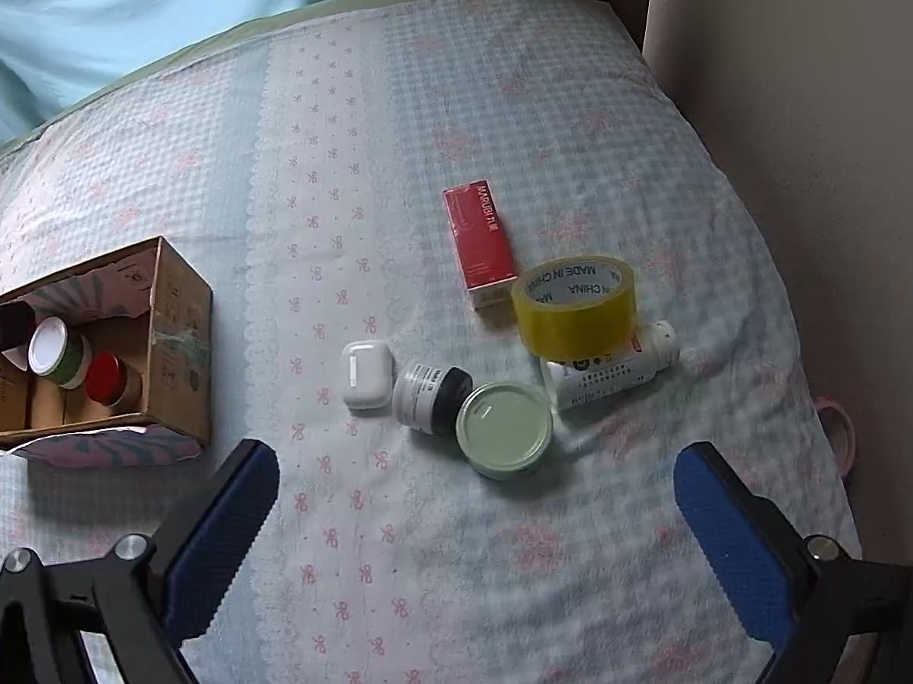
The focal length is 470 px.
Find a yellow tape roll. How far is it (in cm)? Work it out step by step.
Location: (576, 308)
Endpoints: (516, 317), (635, 299)
Size in the image = √((635 - 516)² + (317 - 299)²) = 120 px
Actual size ≈ 8.8 cm
Depth = focal length × actual size / size in the image = 470 × 8.8 / 120 = 34.5 cm
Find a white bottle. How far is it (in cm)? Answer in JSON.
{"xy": [584, 381], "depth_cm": 33.9}
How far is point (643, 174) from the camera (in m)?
0.459
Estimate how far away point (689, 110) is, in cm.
71.8
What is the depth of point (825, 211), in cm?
45.6
